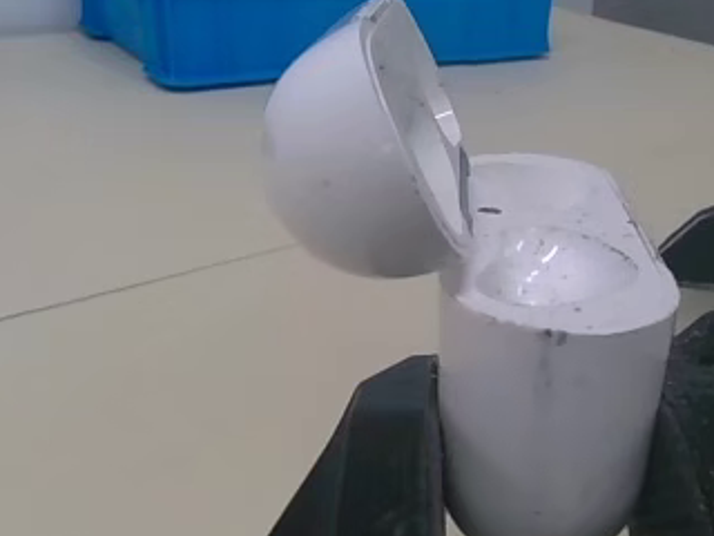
How far into the scene is the spot at pixel (449,485), counting from the camera? -> Depth: 80 mm.
Find the distance between the spot at pixel (389,434) and the camera. -> The camera is 73 mm from the spot at pixel (389,434).
Measure the straight-line distance from the spot at pixel (572,349) to the spot at pixel (3,307). -> It comes to 254 mm.
Depth estimate for the spot at pixel (364,135), please. -> Close to 70 mm.
closer to camera: the spot at pixel (3,307) or the spot at pixel (358,235)? -> The spot at pixel (358,235), I think.
From this vantage point, how far off is the spot at pixel (572,349)? -> It's about 68 mm away.
